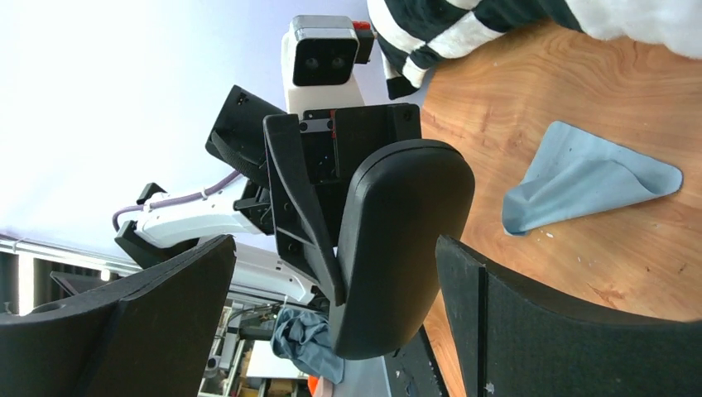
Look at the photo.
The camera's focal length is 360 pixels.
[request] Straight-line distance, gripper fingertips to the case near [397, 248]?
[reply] 3.3cm.
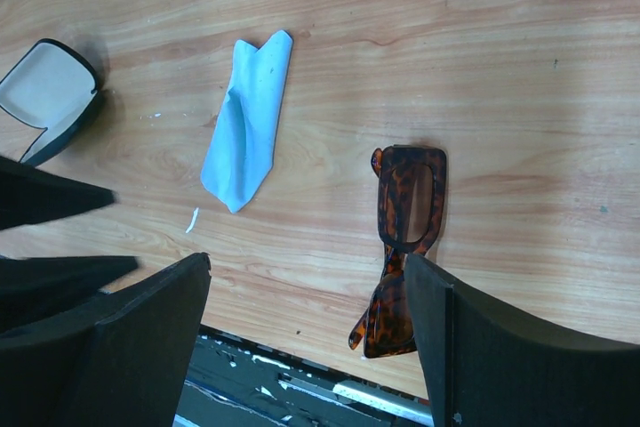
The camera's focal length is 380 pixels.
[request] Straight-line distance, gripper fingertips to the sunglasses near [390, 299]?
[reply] 11.8cm.
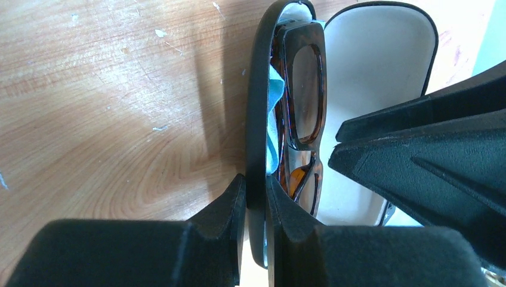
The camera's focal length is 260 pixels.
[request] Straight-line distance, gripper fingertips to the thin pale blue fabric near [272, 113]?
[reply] 4.2cm.
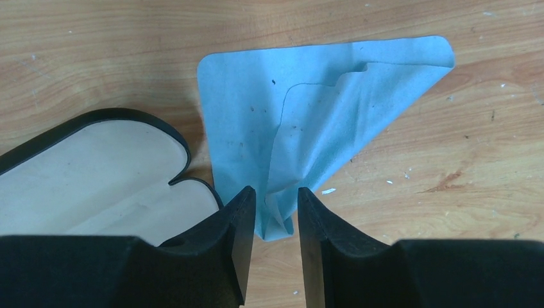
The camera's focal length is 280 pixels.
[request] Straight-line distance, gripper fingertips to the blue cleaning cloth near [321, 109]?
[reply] 5.1cm.
